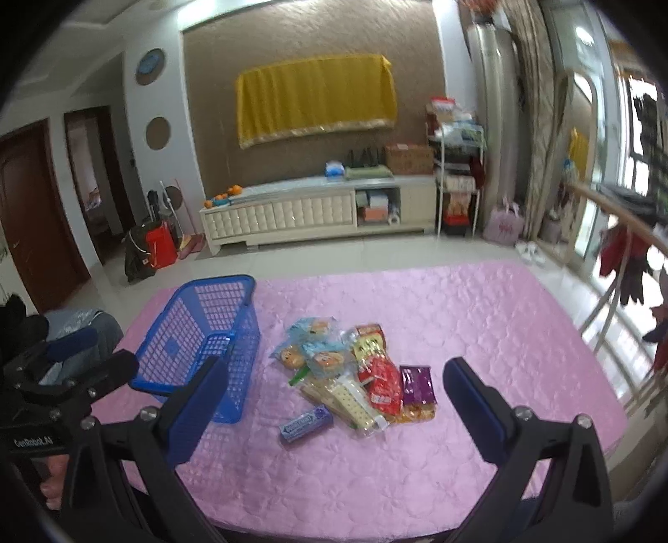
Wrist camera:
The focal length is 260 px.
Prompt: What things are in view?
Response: In view are a blue plastic basket, a pile of packaged items, a pink quilted cover, a low cabinet, a yellow cloth, a shelf rack, a clothes rack and black gripper arms.

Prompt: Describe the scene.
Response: A room with pale tiled floor has a pink quilted surface in the foreground, with a basket and a pile of packaged items on it. Behind it are a long low cabinet, a wall panel with a yellow cloth, and a white shelf rack. Doorways are on the left, and a clothes rack stands by bright windows on the right.

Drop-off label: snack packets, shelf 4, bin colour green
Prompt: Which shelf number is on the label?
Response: The label says shelf 4.

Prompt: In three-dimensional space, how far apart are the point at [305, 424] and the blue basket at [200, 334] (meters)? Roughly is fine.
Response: 0.3

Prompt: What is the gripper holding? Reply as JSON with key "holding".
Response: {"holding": null}

